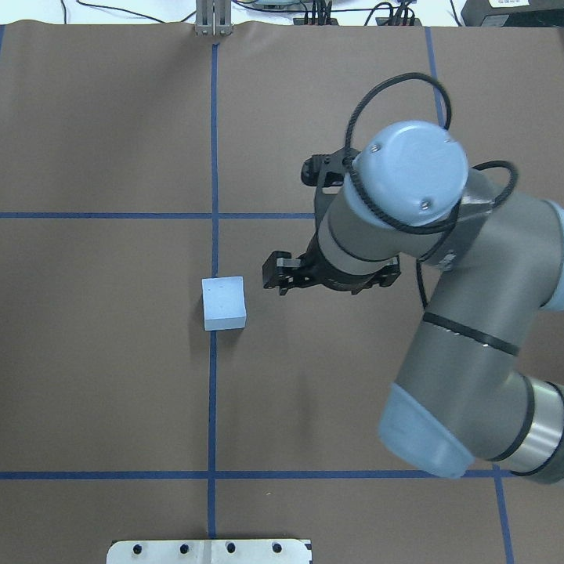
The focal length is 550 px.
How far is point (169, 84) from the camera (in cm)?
99.2
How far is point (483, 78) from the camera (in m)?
1.003
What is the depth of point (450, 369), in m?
0.404
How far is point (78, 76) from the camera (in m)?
0.995
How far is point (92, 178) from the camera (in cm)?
92.7
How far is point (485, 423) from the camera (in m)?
0.404
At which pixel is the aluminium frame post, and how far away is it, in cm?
(213, 17), 99.1 cm
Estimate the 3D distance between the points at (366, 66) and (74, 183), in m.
0.575
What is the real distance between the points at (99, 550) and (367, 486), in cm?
37.0
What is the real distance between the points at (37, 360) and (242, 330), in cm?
30.8
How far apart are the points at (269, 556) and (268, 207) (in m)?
0.516
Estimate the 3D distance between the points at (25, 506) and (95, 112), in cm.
65.0
